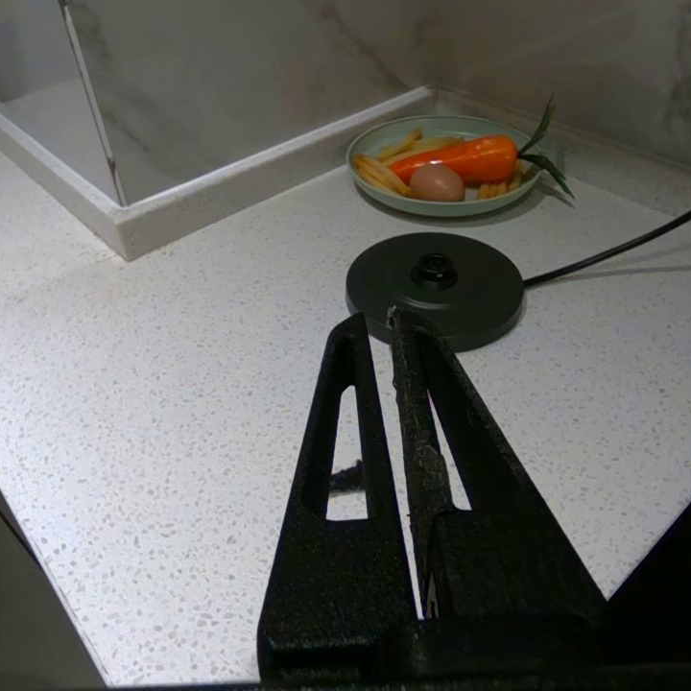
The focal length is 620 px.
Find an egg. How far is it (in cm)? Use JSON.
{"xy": [435, 180], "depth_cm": 56.7}
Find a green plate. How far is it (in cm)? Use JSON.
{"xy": [443, 126], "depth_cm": 65.7}
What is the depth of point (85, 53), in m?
0.457
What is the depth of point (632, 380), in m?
0.421
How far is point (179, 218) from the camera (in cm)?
56.8
